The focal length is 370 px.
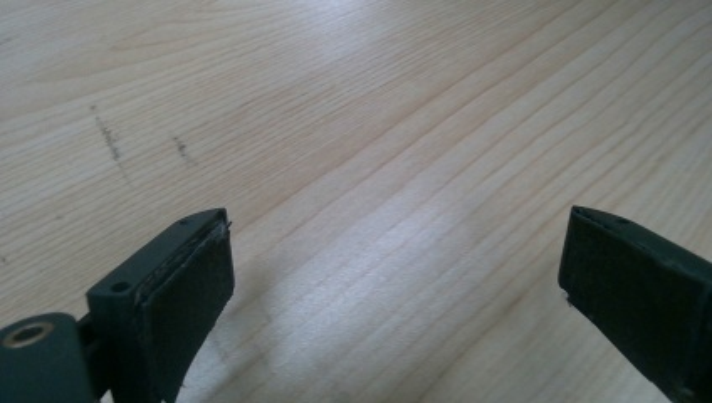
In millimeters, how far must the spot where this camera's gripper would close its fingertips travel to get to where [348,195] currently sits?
22

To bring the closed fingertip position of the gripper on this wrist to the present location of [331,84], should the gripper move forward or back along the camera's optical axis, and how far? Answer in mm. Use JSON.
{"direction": "forward", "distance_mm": 36}

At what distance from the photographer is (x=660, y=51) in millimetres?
162

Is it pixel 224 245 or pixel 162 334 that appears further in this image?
pixel 224 245

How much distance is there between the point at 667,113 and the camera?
0.147 metres

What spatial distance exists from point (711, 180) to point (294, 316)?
0.158 m

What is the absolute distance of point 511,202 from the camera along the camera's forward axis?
0.129 m

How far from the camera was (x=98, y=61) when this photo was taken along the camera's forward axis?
15.2 centimetres

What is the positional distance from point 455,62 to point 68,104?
159mm

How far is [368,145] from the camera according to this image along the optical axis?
13.8 cm

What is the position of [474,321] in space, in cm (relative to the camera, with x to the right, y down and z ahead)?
(3.6, 3.7, 11.2)

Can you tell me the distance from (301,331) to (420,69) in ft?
0.374

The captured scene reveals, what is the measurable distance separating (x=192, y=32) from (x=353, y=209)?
111mm

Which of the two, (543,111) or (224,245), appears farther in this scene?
(543,111)

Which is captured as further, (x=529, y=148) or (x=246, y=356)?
(x=529, y=148)

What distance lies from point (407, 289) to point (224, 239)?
0.058 meters

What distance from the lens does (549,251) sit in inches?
4.79

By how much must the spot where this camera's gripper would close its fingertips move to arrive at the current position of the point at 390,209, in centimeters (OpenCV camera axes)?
(0.2, -0.5, 1.4)

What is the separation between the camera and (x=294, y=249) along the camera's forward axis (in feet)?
0.395

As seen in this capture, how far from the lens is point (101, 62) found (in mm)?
152

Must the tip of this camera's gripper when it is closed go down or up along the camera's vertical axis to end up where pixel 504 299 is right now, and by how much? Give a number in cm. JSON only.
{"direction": "down", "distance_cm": 2.3}

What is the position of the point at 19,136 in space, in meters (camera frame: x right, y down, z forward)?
(-0.127, -0.024, 0.136)

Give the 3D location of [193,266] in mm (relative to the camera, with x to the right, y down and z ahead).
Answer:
(-33, 13, 74)

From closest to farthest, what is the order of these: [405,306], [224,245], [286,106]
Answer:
[224,245] → [405,306] → [286,106]

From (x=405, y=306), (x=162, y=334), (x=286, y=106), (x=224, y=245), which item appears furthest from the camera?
(x=286, y=106)

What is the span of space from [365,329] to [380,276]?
0.017m

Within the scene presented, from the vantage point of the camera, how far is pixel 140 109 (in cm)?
14.3
